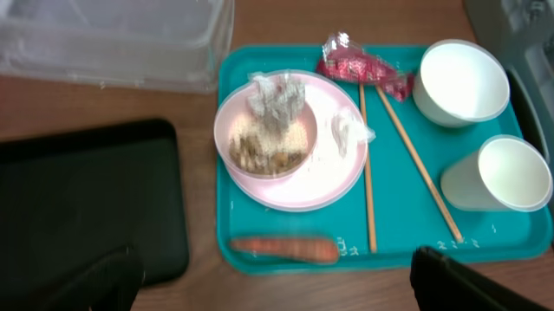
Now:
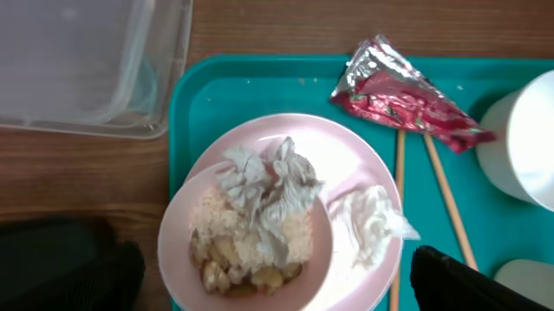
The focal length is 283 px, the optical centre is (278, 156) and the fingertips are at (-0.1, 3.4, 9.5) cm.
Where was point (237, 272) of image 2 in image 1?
[260, 159]
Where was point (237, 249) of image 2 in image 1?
[260, 143]
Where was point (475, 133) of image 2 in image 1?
[404, 79]
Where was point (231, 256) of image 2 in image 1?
[257, 147]
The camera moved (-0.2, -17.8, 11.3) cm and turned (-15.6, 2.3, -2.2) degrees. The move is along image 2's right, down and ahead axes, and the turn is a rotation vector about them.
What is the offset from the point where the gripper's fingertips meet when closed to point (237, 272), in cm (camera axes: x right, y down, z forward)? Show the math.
Same point in image 1: (260, 159)
Lens distortion: small
With the camera's turn undone = (260, 159) rotated by (15.6, -2.3, 2.2) degrees = (249, 79)
Disparity in y = 79 - 272 = -193 px
Pixels from centre = 79 - 156 = -77 px
Depth = (focal length × move down - pixels from centre × move ahead) / disparity = (283 × (-17.8) - (-77) × 11.3) / (-193) = (-5037.4 - (-870.1)) / (-193) = -4167.3 / (-193) = 21.6 cm
Right of the camera = (x - centre x) × depth / focal length = (237 - 278) × 21.6 / 283 = -3.1 cm
Down from the camera = (y - centre y) × depth / focal length = (272 - 156) × 21.6 / 283 = 8.9 cm
From the fingertips = (right, down, depth) - fingertips = (-3.1, 8.9, 21.6) - (-0.1, 3.4, 9.5) = (-3.0, 5.5, 12.1) cm
Is that point where the fingertips would close? no
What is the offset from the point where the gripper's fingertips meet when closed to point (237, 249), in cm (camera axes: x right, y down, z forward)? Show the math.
Same point in image 1: (260, 143)
Lens distortion: small
With the camera's turn undone = (260, 143) rotated by (15.6, -2.3, 2.2) degrees = (249, 62)
Disparity in y = 62 - 249 = -187 px
Pixels from centre = 62 - 156 = -94 px
Depth = (focal length × move down - pixels from centre × move ahead) / disparity = (283 × (-17.8) - (-94) × 11.3) / (-187) = (-5037.4 - (-1062.2)) / (-187) = -3975.2 / (-187) = 21.3 cm
Right of the camera = (x - centre x) × depth / focal length = (237 - 278) × 21.3 / 283 = -3.1 cm
Down from the camera = (y - centre y) × depth / focal length = (249 - 156) × 21.3 / 283 = 7.0 cm
From the fingertips = (right, down, depth) - fingertips = (-3.1, 7.0, 21.3) - (-0.1, 3.4, 9.5) = (-3.0, 3.6, 11.8) cm
Is that point where the fingertips would close? no
